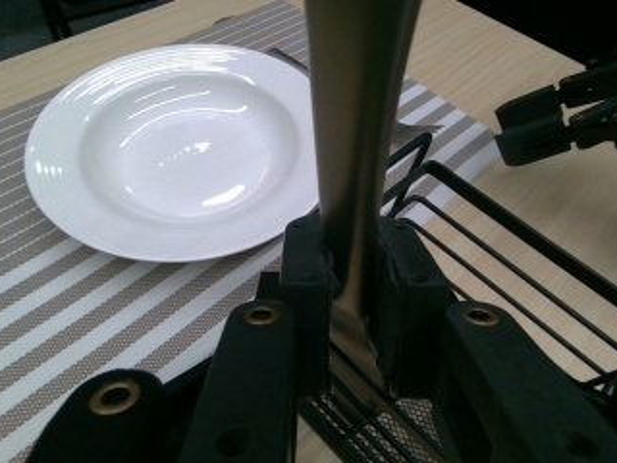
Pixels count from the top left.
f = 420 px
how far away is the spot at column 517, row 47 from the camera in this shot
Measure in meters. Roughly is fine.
0.45m, roughly.
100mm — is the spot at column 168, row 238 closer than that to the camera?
no
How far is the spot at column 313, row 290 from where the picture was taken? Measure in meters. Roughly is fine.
0.08m or so.
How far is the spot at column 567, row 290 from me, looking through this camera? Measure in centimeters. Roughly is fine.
Close to 28cm.
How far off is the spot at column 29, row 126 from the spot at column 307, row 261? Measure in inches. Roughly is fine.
~14in
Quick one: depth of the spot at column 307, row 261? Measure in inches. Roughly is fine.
About 3in.
